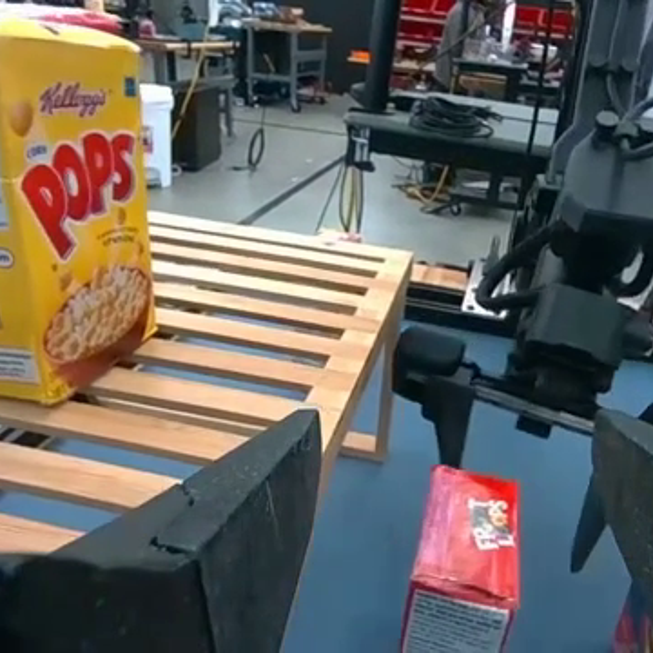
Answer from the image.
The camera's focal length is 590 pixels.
For alignment with the yellow cereal box at pixel (8, 91), how should the TCP move across and up or down in its own frame, in centimeters? Round it. Reply in plain English.
Roughly 13 cm left and 6 cm up.
Along the tool's pointing axis, how far past the tip is the yellow cereal box at pixel (8, 91), in centimeters? Round it. Reply in plain English.
Roughly 9 cm.
